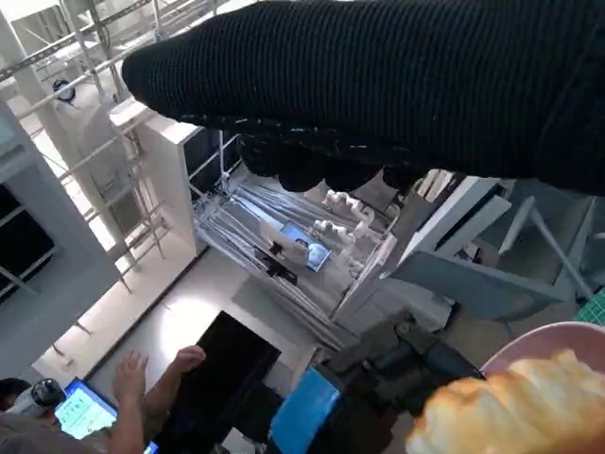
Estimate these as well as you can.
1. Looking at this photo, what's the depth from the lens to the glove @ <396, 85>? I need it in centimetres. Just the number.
6.7
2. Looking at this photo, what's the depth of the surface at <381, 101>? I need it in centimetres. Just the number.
6.9
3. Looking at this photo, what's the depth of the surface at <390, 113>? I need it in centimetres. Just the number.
6.9
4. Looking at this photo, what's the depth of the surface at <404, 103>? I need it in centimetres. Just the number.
6.8
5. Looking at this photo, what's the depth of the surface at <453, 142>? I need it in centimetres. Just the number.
6.8
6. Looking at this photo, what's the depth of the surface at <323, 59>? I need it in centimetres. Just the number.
7.0
